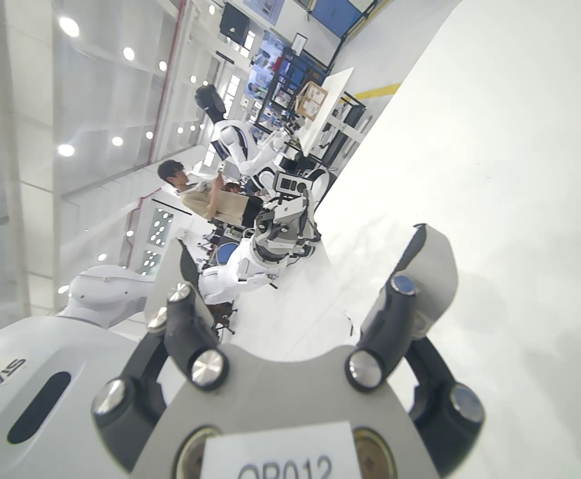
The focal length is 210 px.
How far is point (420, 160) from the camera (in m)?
0.354
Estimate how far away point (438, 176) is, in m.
0.308
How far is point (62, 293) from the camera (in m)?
3.872
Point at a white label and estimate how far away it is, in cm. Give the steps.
Position in the image: (321, 451)
Edges: (204, 450), (355, 450)
Size in pixels = 355 - 204 = 151 px
Physical size ~ 3.2 cm
Depth = focal length * physical size / size in pixels = 210 * 3.2 / 151 = 4.5 cm
